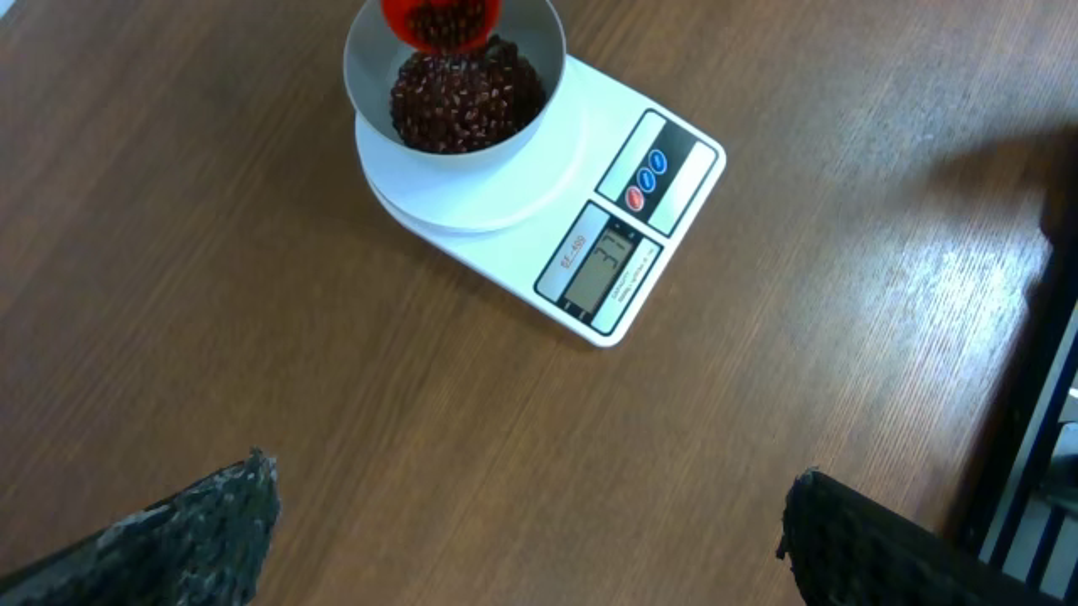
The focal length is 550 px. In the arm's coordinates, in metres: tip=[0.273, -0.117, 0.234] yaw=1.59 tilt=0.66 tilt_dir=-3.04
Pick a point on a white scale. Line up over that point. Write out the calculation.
White scale: pixel (566, 219)
Going straight down, the gripper lands at: (564, 440)
Offset right in the image ~ 0.002 m
Offset up in the image ~ 0.133 m
Image right, in the arm's axes = (cos(yaw), sin(yaw)) = (cos(1.59), sin(1.59)) = (-0.019, 1.000)
Image up, in the arm's axes = (-sin(yaw), cos(yaw)) = (-1.000, -0.019)
Move = offset right * image right + offset up * image up = 0.002 * (-0.019, 1.000) + 0.133 * (-1.000, -0.019) = (-0.133, -0.001) m
Target = tip + move = (0.273, -0.117) + (-0.133, -0.001) = (0.140, -0.118) m
Length of the move = sqrt((-0.133)**2 + (-0.001)**2) = 0.133 m
Lined up already (within 0.02 m)? 0.133 >= 0.02, so no
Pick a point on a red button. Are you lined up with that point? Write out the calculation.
Red button: pixel (634, 196)
Going straight down, the gripper lands at: (564, 440)
Offset right in the image ~ 0.044 m
Offset up in the image ~ 0.150 m
Image right, in the arm's axes = (cos(yaw), sin(yaw)) = (cos(1.59), sin(1.59)) = (-0.019, 1.000)
Image up, in the arm's axes = (-sin(yaw), cos(yaw)) = (-1.000, -0.019)
Move = offset right * image right + offset up * image up = 0.044 * (-0.019, 1.000) + 0.150 * (-1.000, -0.019) = (-0.151, 0.041) m
Target = tip + move = (0.273, -0.117) + (-0.151, 0.041) = (0.122, -0.076) m
Length of the move = sqrt((-0.151)**2 + 0.041**2) = 0.156 m
Lined up (within 0.02 m)? 0.156 >= 0.02, so no
